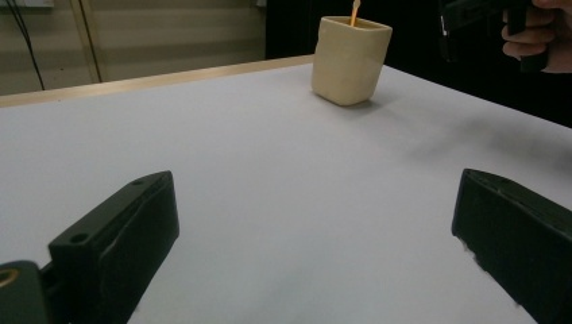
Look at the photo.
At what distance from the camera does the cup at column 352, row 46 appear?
15.0 inches.
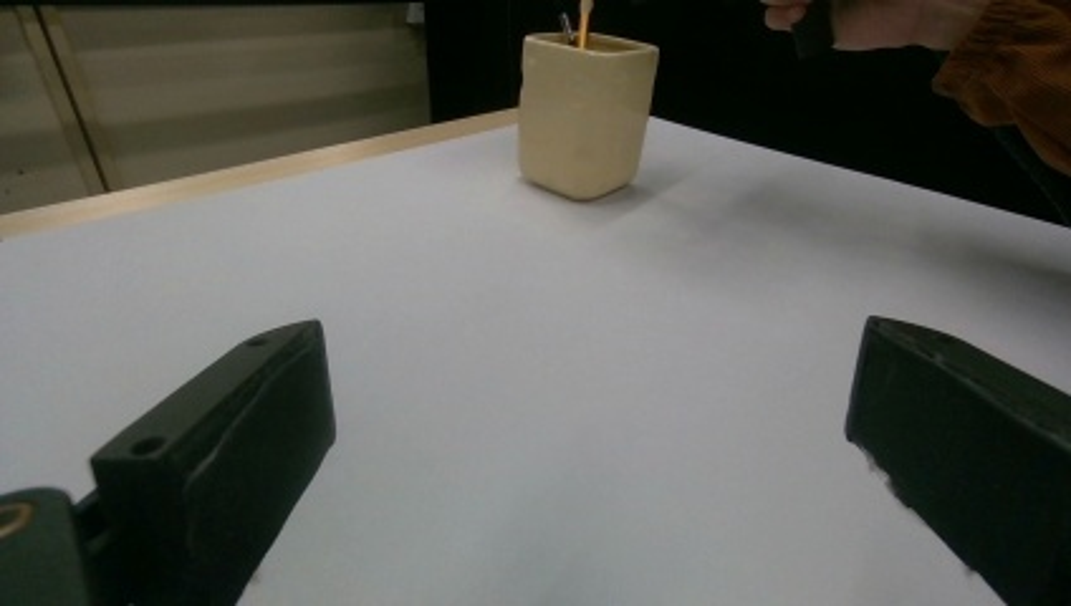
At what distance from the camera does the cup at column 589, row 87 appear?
14.8 inches.
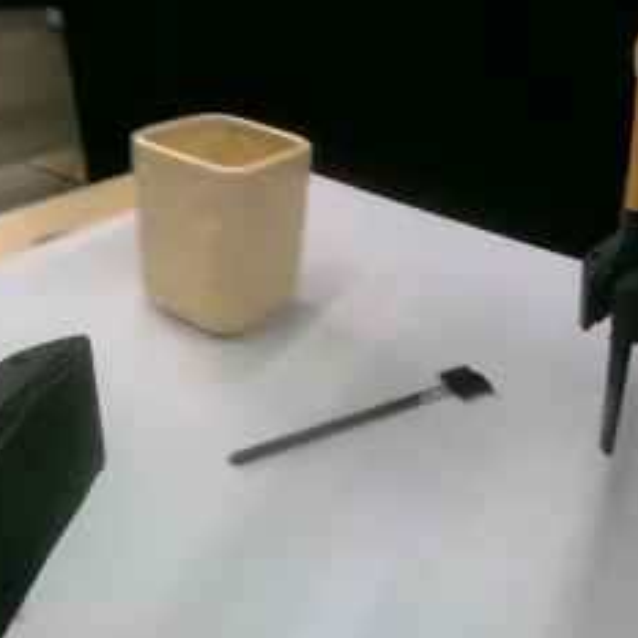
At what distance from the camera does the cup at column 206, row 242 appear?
12.8 inches.
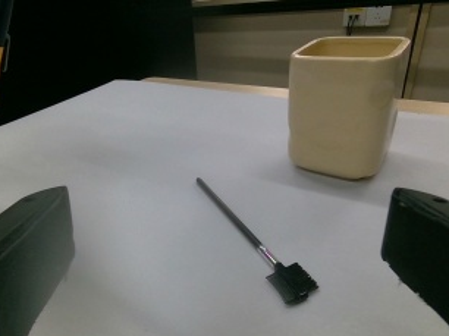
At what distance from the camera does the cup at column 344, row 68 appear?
9.4 inches.
